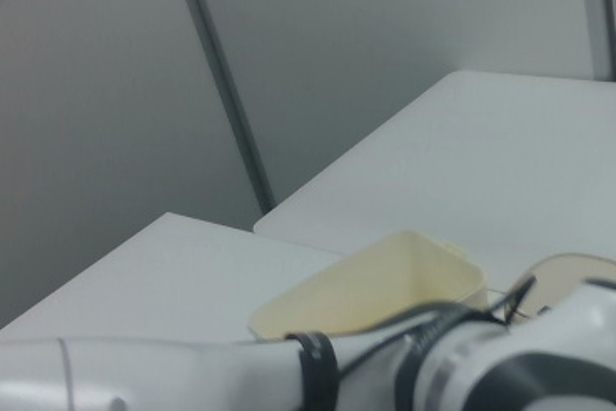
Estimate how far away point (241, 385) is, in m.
0.581
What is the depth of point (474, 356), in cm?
60.1
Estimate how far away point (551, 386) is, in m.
0.580
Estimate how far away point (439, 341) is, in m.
0.638
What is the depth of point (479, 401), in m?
0.578
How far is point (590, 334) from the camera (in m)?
0.611
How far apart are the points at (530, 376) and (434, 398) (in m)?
0.064
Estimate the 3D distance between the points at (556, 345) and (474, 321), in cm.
6.9
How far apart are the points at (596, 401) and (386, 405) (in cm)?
15.1
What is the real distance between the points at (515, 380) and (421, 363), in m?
0.079
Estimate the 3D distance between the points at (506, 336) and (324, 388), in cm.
12.4
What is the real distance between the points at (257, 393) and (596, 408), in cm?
20.2
